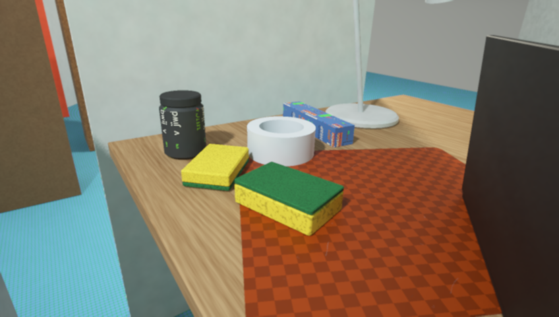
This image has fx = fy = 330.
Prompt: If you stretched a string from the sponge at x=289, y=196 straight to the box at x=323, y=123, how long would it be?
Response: 285 mm

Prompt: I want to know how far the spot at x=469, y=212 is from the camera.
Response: 398 mm

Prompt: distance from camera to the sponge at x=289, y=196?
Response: 370 mm

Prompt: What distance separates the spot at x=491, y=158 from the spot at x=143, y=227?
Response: 834 mm

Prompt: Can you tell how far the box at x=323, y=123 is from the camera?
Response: 624 mm

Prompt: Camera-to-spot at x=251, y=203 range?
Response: 398 mm

